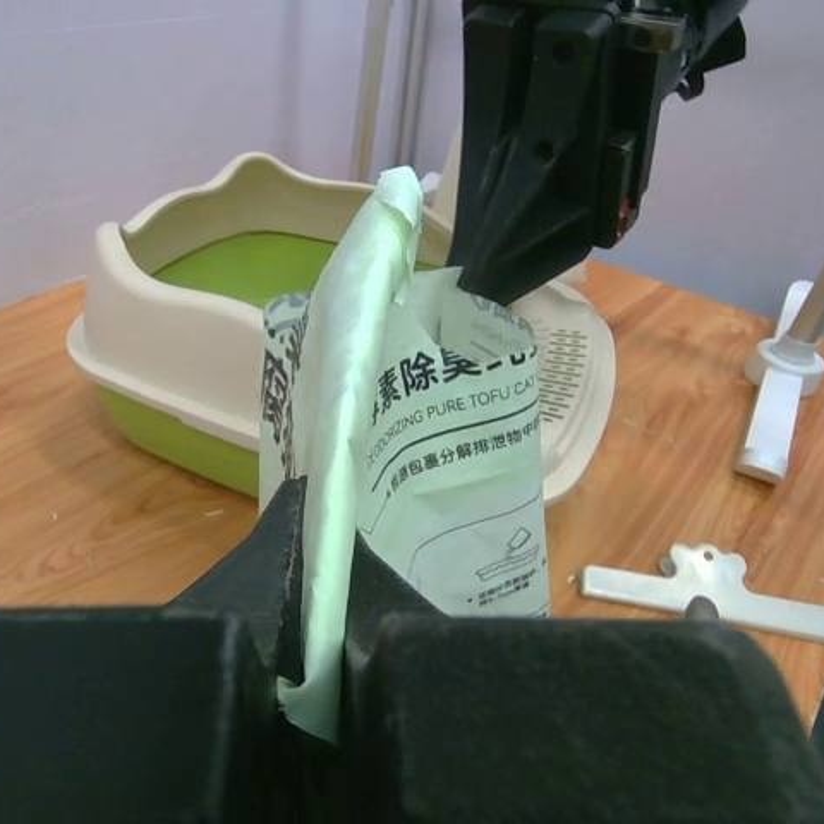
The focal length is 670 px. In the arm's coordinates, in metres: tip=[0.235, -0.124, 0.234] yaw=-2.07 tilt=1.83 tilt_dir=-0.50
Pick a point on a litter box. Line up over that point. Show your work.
Litter box: pixel (165, 339)
Where the gripper would land: (312, 501)
Error right in the picture ~ -0.093 m
Error up in the picture ~ 0.241 m
Picture right, in the arm's axes = (cos(yaw), sin(yaw)) = (cos(-2.07), sin(-2.07)) = (-0.479, -0.878)
Picture up, in the arm's axes = (-sin(yaw), cos(yaw)) = (0.878, -0.479)
Move = error right * picture right + error up * picture up = -0.093 * (-0.479, -0.878) + 0.241 * (0.878, -0.479) = (0.256, -0.034) m
Goal = tip + move = (0.235, -0.124) + (0.256, -0.034) = (0.491, -0.158) m
Length of the move = sqrt(0.256**2 + (-0.034)**2) = 0.258 m
Lined up to begin with (within 0.02 m)? 0.258 >= 0.02, so no
